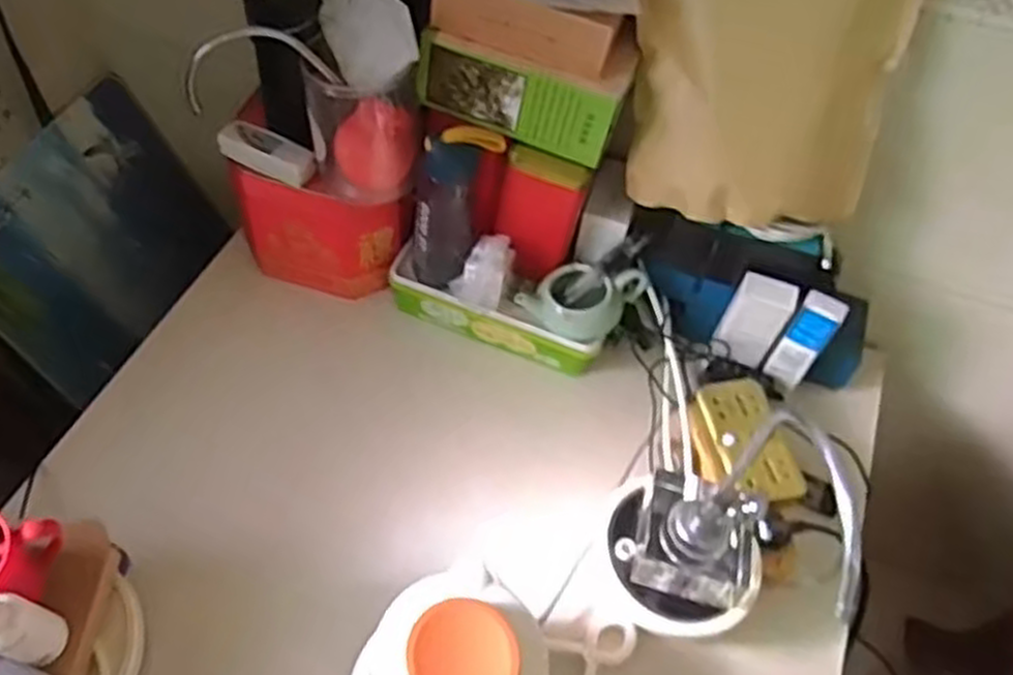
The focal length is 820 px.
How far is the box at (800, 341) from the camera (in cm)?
85.3
